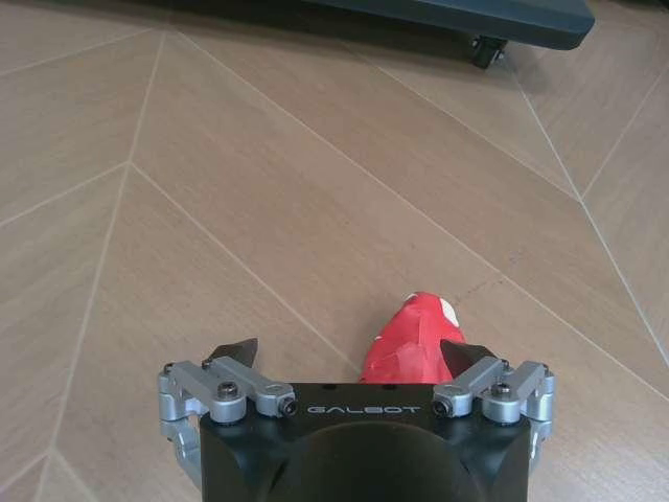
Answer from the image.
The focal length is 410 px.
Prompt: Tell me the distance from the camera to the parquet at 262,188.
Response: 32.1 centimetres.

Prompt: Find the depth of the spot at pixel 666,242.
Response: 38.3 centimetres.

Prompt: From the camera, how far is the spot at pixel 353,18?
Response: 49.6 centimetres.

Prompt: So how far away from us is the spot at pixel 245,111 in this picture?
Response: 36.6 centimetres.

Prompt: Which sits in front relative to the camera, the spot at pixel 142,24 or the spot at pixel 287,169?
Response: The spot at pixel 287,169.

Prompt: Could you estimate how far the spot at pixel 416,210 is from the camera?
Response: 34.0 centimetres.

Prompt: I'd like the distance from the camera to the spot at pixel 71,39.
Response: 37.4 centimetres.

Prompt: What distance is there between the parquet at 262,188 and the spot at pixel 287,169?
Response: 3.0 centimetres.

